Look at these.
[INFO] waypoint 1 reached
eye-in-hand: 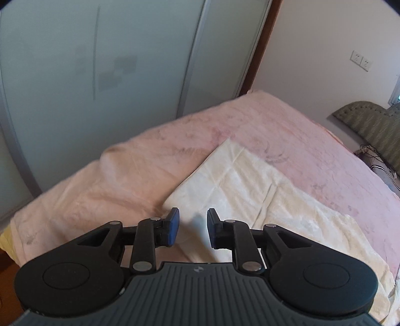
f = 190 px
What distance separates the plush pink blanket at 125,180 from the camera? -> 0.232 m
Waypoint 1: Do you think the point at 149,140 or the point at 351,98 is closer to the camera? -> the point at 149,140
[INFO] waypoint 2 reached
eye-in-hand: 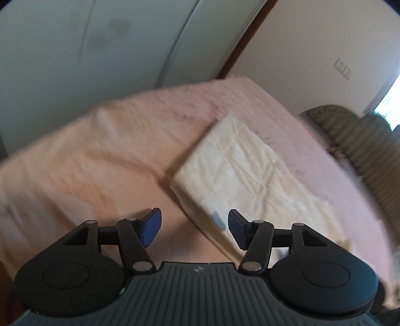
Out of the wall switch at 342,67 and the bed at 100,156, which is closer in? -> the bed
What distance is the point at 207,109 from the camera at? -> 0.337 m
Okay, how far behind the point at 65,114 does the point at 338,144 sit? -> 0.749 m
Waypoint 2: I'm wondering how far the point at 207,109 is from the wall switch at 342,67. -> 1.459 m
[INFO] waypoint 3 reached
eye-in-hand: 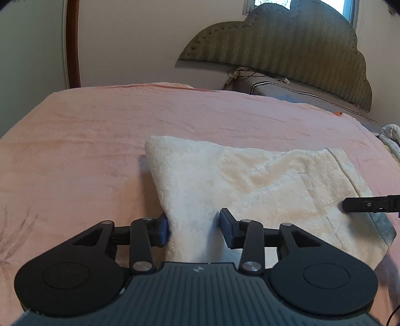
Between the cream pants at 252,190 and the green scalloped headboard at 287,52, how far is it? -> 1.330 m
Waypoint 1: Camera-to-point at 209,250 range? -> 0.190 m
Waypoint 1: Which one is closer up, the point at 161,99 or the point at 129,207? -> the point at 129,207
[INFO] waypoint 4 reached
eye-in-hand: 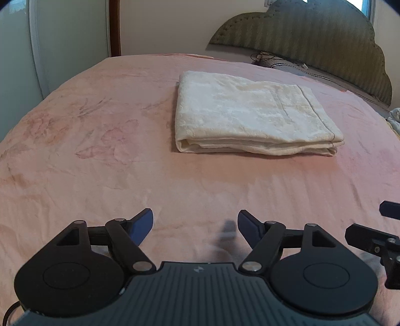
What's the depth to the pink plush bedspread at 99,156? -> 0.214 m
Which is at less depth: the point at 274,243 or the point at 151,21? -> the point at 274,243
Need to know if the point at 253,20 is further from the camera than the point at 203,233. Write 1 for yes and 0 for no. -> 1
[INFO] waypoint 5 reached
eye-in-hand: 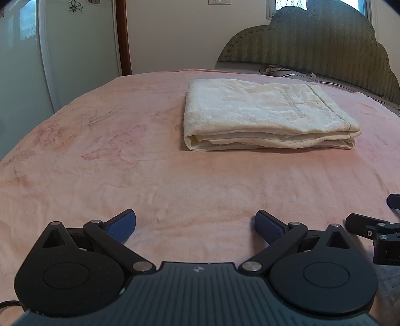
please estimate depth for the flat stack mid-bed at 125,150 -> 0.221 m
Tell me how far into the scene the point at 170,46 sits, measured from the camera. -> 1.224 m
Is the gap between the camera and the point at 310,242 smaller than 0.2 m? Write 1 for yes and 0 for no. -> 1
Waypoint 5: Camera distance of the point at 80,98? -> 0.428 m
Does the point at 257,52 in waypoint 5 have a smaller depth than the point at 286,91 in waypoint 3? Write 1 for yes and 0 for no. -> 0
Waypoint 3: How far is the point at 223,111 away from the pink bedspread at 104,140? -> 0.254 m
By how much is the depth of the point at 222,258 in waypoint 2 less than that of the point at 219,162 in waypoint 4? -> 0.053 m
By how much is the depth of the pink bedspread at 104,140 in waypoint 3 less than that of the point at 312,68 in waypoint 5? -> 0.865 m
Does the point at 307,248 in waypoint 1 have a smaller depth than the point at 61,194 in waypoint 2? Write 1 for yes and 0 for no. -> 1
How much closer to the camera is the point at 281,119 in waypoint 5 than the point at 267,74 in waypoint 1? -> 1.120 m
